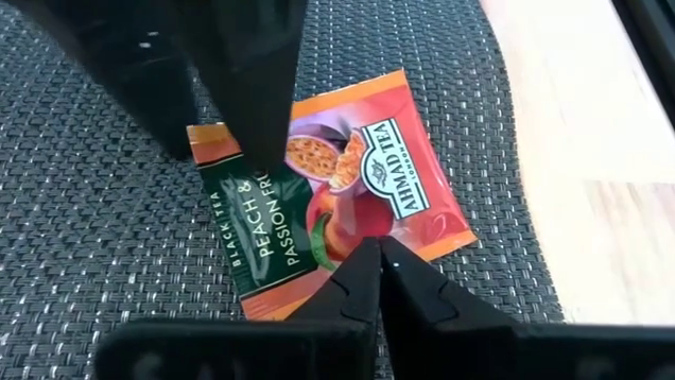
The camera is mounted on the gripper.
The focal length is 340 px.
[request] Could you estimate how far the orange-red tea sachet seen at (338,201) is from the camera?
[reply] 0.115 m.
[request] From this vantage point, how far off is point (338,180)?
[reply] 0.117 m.
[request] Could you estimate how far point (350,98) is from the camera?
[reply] 0.125 m.
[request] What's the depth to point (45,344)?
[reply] 0.099 m.
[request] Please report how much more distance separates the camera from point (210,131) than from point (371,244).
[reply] 0.022 m.
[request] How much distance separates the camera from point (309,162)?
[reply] 0.118 m.
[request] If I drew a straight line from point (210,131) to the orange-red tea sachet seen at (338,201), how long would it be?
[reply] 0.051 m.
